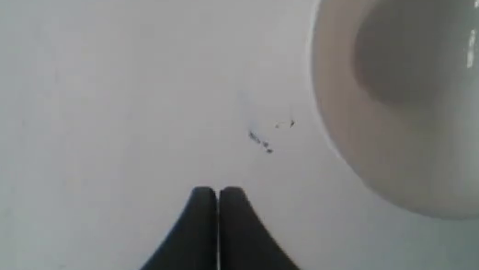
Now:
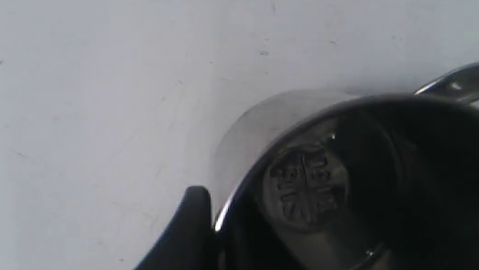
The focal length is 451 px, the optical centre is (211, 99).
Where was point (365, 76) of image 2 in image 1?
out of view
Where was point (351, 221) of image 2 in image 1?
out of view
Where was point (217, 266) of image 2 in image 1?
on the gripper
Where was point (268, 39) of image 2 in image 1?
out of view
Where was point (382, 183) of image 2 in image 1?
out of view
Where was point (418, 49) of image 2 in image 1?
out of view
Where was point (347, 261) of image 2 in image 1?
out of view
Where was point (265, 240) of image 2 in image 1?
on the gripper
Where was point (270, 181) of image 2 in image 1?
out of view
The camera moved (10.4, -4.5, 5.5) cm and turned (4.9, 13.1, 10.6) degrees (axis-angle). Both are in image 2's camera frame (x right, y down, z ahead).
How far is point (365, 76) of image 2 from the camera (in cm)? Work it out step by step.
Same point in image 1: out of view, so can't triangulate
Depth ≈ 21.9 cm
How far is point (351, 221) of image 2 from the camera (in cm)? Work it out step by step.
Same point in image 1: out of view, so can't triangulate
Depth ≈ 17.3 cm
